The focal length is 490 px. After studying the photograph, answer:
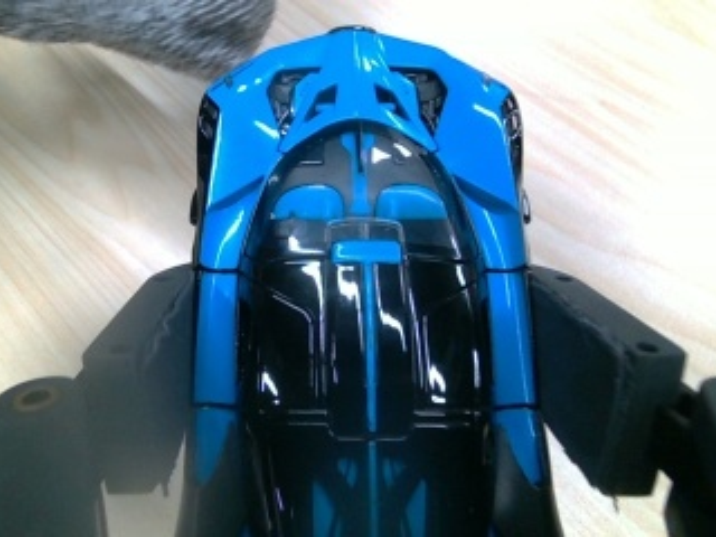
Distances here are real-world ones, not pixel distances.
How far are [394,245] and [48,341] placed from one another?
15.3 centimetres

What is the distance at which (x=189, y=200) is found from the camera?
0.194 m

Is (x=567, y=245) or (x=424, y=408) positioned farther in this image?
(x=567, y=245)

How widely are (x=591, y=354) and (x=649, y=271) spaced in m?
0.143

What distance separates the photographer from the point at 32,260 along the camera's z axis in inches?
7.08

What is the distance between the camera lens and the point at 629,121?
22.0cm

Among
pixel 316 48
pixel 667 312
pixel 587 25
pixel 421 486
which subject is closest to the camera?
pixel 421 486

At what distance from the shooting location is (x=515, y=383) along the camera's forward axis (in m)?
0.078

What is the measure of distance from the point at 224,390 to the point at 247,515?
0.019 metres

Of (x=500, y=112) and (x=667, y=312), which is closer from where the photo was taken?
(x=500, y=112)

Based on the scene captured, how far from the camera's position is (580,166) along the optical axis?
209 millimetres

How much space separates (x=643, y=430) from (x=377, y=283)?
0.133 ft

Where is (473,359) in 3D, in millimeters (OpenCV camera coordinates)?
(18, 14, 78)

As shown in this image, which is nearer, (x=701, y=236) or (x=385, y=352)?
(x=385, y=352)

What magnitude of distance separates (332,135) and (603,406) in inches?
2.35

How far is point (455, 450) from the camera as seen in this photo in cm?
7.4

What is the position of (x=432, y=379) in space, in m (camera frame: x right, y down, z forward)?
(0.011, 0.017, 0.075)

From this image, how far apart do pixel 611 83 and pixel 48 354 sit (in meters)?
0.260

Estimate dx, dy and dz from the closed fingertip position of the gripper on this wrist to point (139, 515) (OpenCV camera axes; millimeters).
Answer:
(-66, 71, 32)

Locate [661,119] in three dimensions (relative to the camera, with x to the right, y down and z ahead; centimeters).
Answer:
(13.0, -6.4, 22.1)

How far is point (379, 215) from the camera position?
0.080m

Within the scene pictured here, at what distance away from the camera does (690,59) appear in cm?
23.6

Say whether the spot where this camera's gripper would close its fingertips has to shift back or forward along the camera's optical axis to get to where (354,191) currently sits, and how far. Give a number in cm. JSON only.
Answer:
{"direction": "back", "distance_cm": 3.1}

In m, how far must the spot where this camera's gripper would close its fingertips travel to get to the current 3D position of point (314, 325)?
0.039

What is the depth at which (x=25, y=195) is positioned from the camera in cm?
19.1

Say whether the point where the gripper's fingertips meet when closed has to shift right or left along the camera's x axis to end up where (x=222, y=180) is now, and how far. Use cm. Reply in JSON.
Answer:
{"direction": "left", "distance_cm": 2.2}

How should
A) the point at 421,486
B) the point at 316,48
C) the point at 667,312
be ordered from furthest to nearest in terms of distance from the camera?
1. the point at 667,312
2. the point at 316,48
3. the point at 421,486
